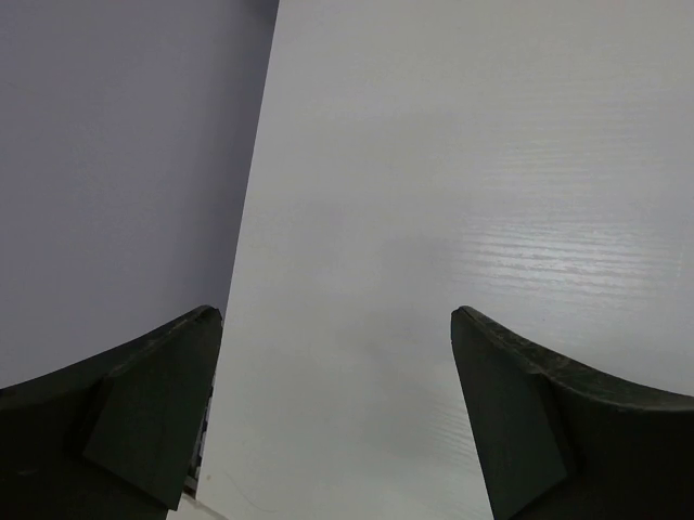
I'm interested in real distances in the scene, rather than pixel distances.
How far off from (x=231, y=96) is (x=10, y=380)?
0.805 ft

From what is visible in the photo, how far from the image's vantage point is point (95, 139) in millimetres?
261

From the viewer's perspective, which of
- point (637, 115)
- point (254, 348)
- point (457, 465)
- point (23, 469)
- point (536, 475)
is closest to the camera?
point (23, 469)

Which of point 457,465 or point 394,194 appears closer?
point 457,465

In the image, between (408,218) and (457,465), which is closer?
(457,465)

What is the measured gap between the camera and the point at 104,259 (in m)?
0.279

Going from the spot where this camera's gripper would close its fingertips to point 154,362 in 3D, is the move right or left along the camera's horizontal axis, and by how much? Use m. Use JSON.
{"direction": "left", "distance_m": 0.041}

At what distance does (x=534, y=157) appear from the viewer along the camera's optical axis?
0.215 meters

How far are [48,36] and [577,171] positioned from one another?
0.290 m

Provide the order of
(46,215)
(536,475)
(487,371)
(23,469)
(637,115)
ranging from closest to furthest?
(23,469) → (536,475) → (487,371) → (637,115) → (46,215)

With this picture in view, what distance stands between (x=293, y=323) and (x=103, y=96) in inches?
7.29

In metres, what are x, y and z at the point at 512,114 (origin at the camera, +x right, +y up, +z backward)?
(0.086, 0.080, -0.223)

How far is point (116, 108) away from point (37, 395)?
0.250 metres

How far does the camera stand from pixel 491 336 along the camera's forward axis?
11.0cm

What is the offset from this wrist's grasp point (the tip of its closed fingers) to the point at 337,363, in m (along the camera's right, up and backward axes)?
(-0.002, -0.043, -0.111)

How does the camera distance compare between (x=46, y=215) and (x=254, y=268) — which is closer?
(x=46, y=215)

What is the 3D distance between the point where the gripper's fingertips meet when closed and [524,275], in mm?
111

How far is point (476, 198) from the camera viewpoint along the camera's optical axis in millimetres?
227

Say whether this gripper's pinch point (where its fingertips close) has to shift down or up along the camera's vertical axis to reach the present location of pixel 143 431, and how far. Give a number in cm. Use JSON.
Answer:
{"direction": "down", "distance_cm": 2.1}

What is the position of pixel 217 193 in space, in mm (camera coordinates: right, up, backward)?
(-106, 58, -338)

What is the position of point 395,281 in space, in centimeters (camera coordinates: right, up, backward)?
(2.6, -0.9, -24.7)

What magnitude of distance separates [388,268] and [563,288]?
3.67 inches

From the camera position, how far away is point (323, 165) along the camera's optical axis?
28.6cm

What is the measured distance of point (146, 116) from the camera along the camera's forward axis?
285mm

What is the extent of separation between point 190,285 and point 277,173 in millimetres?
113

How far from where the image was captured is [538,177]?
213 millimetres

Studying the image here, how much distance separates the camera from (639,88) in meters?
0.194
